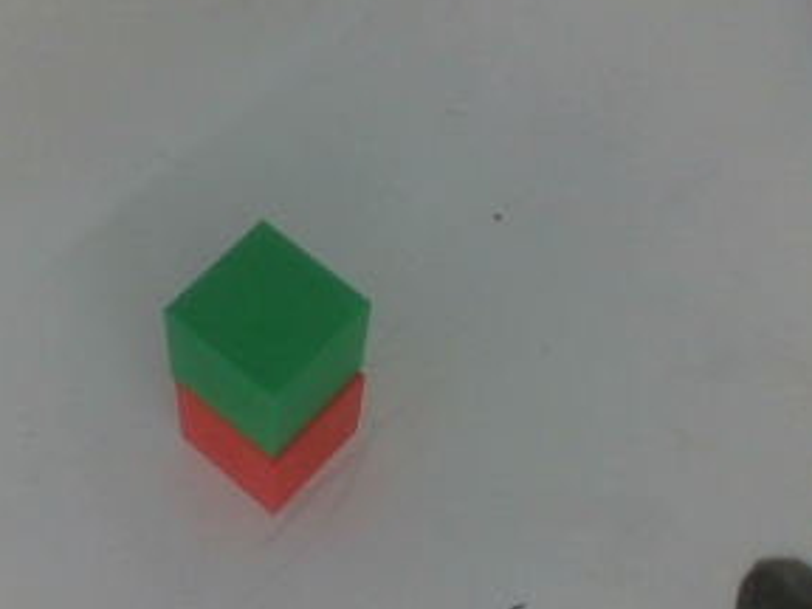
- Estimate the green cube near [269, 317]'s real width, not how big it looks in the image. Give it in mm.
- 65 mm
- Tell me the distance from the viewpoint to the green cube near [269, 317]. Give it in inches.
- 16 in
